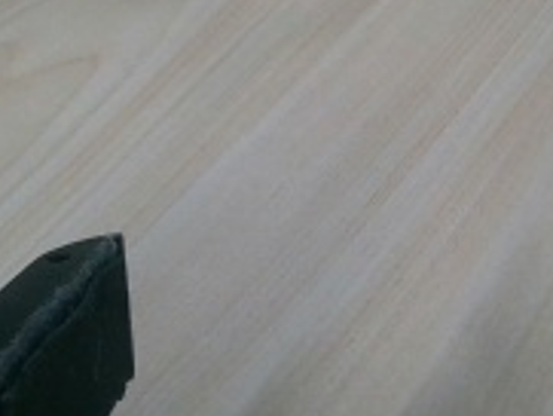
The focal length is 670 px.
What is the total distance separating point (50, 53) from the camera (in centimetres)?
18.6

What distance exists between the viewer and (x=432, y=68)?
18.1 cm

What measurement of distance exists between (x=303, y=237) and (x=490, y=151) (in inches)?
2.11

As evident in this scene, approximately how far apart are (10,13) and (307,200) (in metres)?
0.103

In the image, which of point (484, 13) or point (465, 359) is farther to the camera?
point (484, 13)

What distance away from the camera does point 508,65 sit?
7.13 inches

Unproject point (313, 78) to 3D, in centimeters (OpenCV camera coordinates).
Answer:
(1.0, -3.5, 18.0)

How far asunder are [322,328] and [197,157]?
0.054m

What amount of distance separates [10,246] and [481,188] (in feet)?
0.365

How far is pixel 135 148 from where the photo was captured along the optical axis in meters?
0.169

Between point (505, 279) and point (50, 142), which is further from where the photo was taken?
point (50, 142)

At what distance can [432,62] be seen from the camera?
7.17 inches

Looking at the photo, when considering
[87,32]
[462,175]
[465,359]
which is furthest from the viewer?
[87,32]

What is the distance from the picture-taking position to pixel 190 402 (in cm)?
13.5

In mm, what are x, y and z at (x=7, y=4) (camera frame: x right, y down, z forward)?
(-76, -57, 196)

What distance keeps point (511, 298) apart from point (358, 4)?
0.098 metres

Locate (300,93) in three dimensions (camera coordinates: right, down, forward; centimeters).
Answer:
(0.7, -3.0, 17.7)

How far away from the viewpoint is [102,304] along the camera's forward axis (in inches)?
3.47

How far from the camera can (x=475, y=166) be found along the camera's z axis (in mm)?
164

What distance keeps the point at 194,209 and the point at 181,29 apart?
6.0cm

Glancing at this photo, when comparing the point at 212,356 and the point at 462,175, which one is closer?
the point at 212,356

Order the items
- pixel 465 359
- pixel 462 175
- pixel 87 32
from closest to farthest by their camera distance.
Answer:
pixel 465 359, pixel 462 175, pixel 87 32

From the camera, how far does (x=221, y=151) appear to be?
0.550 feet
